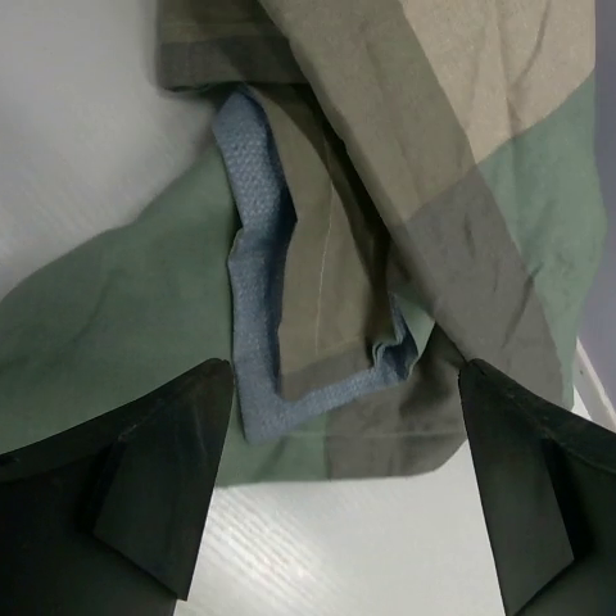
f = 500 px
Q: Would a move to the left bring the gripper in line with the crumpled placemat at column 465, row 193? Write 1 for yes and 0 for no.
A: 0
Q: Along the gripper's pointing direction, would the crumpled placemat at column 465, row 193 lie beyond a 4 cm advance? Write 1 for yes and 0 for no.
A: 1
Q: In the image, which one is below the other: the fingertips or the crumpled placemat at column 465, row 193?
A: the fingertips
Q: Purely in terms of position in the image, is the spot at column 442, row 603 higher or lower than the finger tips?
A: lower
